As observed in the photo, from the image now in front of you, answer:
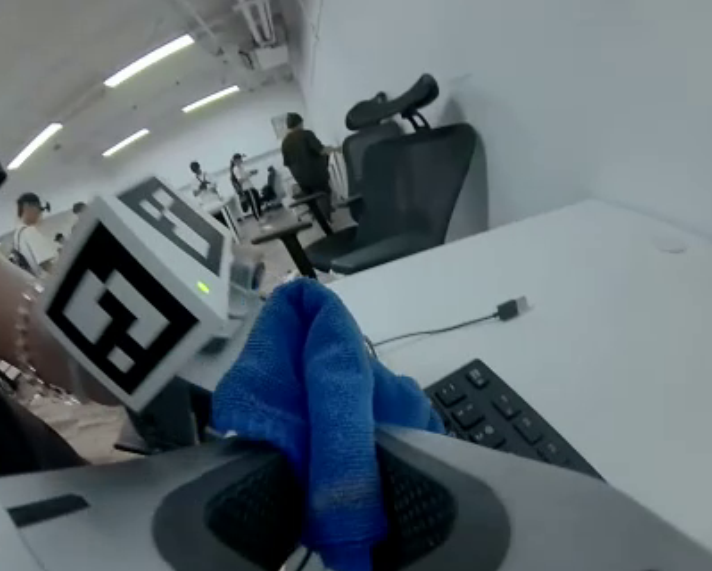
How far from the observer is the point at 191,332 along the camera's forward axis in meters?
0.083

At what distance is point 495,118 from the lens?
0.633 m

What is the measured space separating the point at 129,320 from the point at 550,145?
737 mm

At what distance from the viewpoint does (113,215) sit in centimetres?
6.6

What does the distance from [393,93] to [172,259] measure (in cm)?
145.9

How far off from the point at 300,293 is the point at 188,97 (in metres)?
5.448

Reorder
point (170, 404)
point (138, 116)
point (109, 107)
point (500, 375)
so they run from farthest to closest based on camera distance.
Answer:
point (138, 116) > point (109, 107) > point (500, 375) > point (170, 404)

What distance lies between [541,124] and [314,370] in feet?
2.320

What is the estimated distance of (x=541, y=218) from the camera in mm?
421

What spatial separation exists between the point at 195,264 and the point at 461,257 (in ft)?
1.178

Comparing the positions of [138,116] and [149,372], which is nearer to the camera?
[149,372]

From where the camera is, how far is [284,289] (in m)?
0.104

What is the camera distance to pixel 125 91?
2885 mm

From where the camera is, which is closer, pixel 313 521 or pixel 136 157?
pixel 313 521

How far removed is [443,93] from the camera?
2.631 ft

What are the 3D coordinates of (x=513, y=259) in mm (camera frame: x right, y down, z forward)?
(209, -34, 335)

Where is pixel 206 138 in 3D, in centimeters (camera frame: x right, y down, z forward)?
(-252.1, -253.5, 391.0)

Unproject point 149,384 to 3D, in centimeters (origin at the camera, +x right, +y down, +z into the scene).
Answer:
(-7.9, 3.8, 8.4)

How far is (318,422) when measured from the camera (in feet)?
0.280

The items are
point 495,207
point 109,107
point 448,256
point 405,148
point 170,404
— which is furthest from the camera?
point 109,107

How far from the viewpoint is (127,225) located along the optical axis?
2.71 inches

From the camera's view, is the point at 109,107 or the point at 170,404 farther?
the point at 109,107

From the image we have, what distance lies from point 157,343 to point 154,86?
5420 millimetres
